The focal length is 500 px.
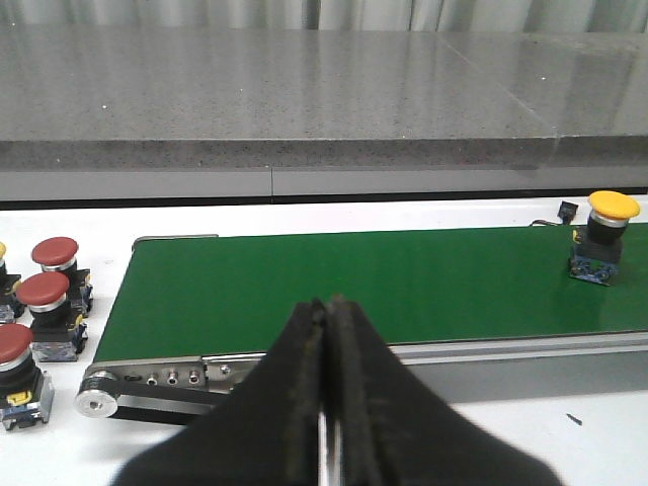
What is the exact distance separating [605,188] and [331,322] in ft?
2.408

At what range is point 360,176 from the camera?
0.666 m

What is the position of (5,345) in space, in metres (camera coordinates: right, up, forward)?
(-0.222, -0.087, 0.348)

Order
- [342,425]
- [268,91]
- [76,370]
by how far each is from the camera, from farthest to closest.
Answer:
1. [268,91]
2. [76,370]
3. [342,425]

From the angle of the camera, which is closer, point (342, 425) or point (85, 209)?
point (342, 425)

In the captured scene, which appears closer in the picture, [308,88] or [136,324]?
[136,324]

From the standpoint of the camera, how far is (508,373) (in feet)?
1.431

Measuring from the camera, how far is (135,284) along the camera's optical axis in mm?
419

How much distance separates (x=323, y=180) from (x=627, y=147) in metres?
0.408

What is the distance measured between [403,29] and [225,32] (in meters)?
0.417

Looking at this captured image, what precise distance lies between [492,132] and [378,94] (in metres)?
0.199

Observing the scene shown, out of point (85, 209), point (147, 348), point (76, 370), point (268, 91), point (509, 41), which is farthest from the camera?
point (509, 41)

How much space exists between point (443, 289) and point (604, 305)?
12.8 cm

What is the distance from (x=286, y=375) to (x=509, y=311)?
1.170 ft

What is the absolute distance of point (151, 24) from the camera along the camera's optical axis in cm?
112.3

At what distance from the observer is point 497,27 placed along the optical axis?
4.030 feet

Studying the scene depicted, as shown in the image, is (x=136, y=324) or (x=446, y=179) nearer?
(x=136, y=324)

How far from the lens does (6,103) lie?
678mm

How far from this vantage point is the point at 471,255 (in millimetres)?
463

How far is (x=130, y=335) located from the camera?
0.368 metres

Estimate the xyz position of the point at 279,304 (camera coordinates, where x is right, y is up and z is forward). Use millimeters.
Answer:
(-37, -68, 403)

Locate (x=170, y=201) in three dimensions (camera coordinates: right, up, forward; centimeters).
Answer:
(-20.4, 2.5, 65.9)

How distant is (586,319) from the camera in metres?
0.393
